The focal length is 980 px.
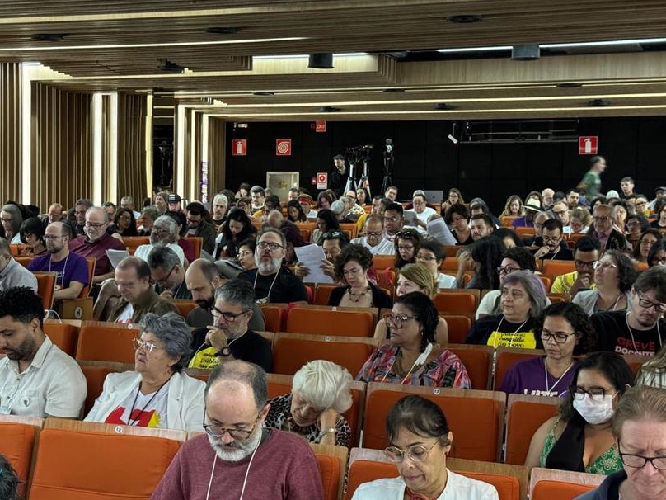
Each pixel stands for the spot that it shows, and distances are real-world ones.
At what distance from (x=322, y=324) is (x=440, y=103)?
49.3ft

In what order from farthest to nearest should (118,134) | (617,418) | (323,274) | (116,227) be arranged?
(118,134)
(116,227)
(323,274)
(617,418)

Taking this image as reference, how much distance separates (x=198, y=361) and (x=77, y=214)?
25.6 feet

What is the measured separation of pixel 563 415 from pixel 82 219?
9584 millimetres

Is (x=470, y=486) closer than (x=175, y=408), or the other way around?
(x=470, y=486)

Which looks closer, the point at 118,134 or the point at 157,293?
the point at 157,293

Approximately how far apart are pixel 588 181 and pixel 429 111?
6167 mm

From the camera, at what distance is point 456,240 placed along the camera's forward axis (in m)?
11.5

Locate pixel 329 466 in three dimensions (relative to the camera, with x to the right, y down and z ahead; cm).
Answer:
(-1, 74, 333)

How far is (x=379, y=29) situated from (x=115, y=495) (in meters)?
8.16

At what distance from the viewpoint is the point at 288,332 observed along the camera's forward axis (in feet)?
20.8

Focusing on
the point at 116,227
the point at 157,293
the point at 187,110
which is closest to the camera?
the point at 157,293

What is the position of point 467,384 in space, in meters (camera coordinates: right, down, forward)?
(0.65, 0.65, 4.72)

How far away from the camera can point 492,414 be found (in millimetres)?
4162

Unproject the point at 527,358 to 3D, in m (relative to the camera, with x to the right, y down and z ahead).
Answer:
(0.96, 0.54, 4.84)

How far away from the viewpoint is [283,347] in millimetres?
5428

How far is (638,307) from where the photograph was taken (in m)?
5.33

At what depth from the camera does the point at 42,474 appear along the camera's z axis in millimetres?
3575

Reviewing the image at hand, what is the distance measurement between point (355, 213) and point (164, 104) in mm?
6411

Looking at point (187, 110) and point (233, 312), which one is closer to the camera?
point (233, 312)

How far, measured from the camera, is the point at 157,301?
5.53 metres

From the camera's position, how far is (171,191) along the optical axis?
20872 mm

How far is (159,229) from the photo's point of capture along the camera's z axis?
941 cm
